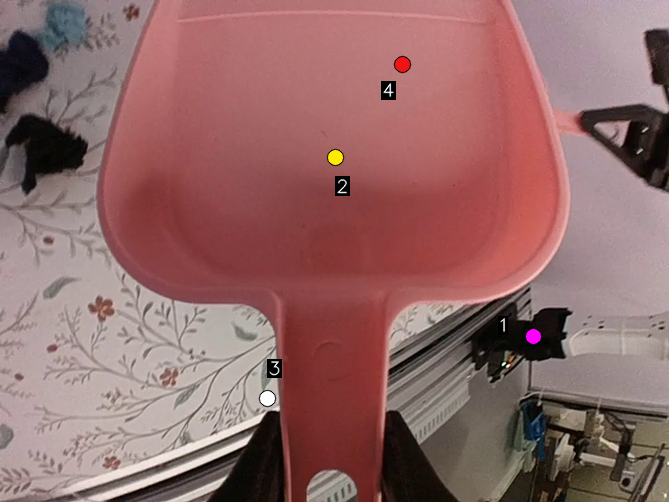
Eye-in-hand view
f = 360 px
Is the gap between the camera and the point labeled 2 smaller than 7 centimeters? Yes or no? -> No
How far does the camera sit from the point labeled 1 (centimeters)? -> 51.6 centimeters
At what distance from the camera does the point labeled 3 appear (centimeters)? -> 31.2 centimeters
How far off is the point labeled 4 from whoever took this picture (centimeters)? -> 11.6 centimeters
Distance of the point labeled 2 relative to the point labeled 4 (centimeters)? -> 4.4 centimeters
